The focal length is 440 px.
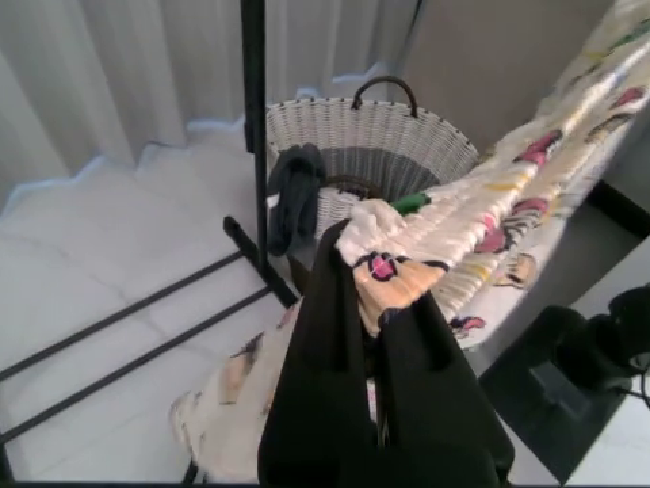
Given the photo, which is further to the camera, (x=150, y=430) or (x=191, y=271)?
(x=191, y=271)

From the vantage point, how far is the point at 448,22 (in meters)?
1.457

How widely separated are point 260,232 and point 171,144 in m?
0.634

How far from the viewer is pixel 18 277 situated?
1.150m

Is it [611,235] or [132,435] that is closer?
[132,435]

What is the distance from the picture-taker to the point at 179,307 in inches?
44.90

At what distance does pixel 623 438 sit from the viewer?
3.390 ft

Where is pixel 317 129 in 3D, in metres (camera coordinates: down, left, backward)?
(-0.271, 0.017, -1.048)

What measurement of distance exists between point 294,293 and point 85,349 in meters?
0.526

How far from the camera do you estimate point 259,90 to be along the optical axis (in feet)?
2.524

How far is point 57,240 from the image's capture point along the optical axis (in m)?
1.233

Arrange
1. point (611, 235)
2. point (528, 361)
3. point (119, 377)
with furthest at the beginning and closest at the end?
point (611, 235) > point (119, 377) > point (528, 361)

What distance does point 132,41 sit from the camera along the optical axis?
119.7 cm

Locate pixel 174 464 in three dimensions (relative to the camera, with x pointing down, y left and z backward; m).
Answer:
(0.465, 0.318, -0.916)

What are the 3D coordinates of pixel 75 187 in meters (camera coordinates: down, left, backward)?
(-0.174, 0.776, -1.352)

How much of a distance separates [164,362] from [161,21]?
88.6 cm

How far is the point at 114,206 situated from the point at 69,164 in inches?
7.52

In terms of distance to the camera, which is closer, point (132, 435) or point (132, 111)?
point (132, 435)

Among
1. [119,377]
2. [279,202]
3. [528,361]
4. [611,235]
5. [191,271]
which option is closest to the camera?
[528,361]

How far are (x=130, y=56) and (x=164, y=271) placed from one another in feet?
2.006

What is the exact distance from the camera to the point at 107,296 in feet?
3.756

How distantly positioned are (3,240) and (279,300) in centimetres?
79.7

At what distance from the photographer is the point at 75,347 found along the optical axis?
104.7 cm
